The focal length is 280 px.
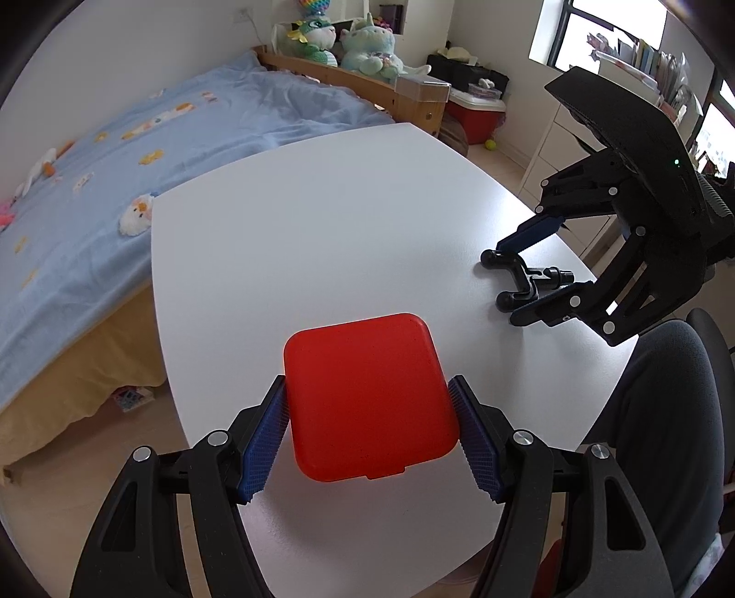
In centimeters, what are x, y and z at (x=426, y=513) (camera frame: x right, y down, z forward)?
(2.8, 10.1, 11.4)

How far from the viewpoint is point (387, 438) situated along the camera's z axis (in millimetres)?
93

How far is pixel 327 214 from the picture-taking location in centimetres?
21.2

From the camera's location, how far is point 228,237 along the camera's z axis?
19.3cm

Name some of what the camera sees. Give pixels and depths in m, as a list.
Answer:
- shut red square box (370, 398): 0.100 m

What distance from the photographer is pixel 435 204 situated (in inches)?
9.09

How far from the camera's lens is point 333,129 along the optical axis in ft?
1.14

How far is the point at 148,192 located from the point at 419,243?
0.41 meters

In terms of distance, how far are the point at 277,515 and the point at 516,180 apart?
5.062 feet

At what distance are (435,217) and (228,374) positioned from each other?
191 mm

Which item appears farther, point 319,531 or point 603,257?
point 603,257

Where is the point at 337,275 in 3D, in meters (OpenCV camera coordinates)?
(-0.022, -0.024, 0.182)

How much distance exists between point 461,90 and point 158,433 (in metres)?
1.84

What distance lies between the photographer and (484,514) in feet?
0.37

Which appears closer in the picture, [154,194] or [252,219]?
[252,219]

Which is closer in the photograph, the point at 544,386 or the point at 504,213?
the point at 544,386

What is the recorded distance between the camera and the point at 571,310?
0.14m

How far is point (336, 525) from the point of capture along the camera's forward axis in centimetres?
10.8
